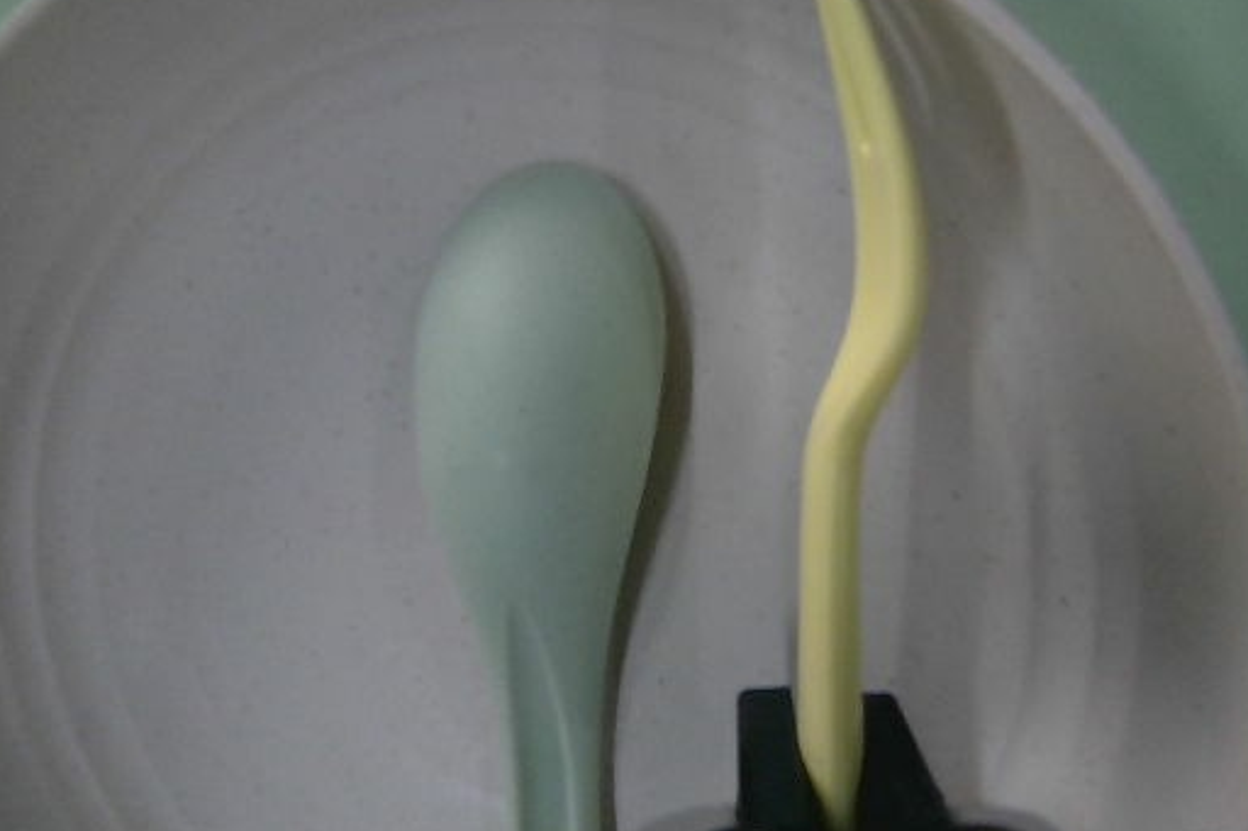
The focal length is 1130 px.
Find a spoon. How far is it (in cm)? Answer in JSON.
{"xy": [542, 310], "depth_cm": 14.6}
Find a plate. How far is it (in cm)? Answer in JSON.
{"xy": [227, 729], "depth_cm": 17.5}
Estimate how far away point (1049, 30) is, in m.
0.150
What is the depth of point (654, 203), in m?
0.153
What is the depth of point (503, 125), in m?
0.154
